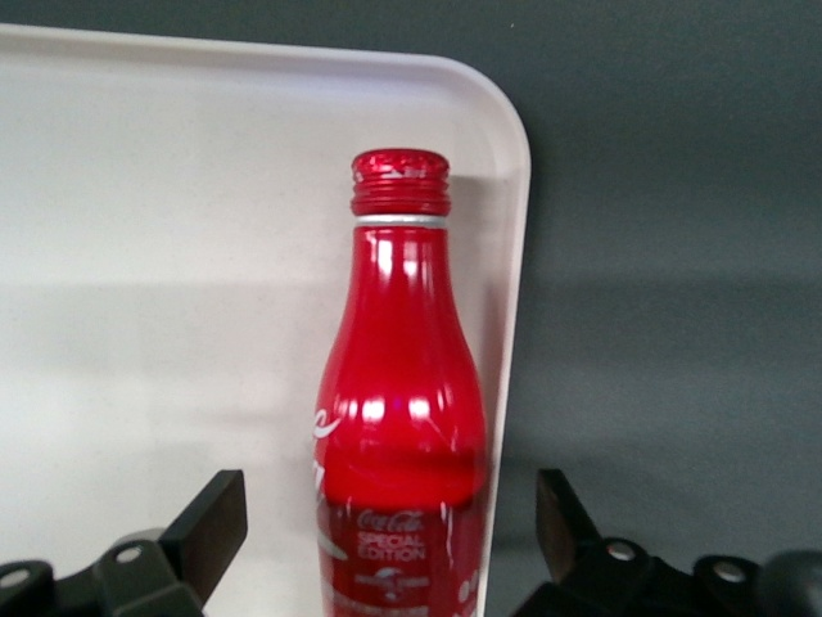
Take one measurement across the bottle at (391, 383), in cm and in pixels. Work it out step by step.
Physical size ≈ 4.6 cm
Endpoints: (321, 383), (478, 383)
Size in pixels = 478 − 321 = 157 px
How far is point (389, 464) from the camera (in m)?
0.131
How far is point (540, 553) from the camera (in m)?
0.184
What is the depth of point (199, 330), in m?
0.175
